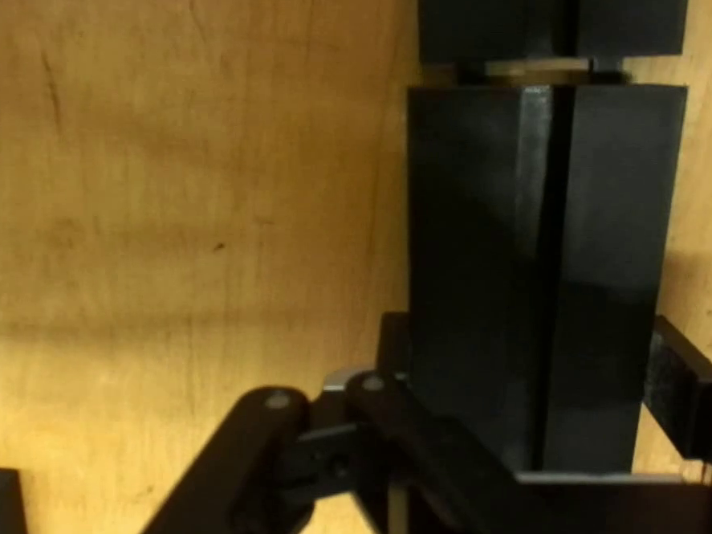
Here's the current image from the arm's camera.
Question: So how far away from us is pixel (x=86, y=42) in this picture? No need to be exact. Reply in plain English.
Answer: It's about 16 centimeters away.

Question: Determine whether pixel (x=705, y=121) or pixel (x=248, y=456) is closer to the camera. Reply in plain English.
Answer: Pixel (x=248, y=456), I think.

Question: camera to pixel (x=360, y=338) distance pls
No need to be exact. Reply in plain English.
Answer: About 18 centimeters.

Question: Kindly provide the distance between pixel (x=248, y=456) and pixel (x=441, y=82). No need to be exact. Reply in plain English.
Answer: Looks like 11 centimeters.

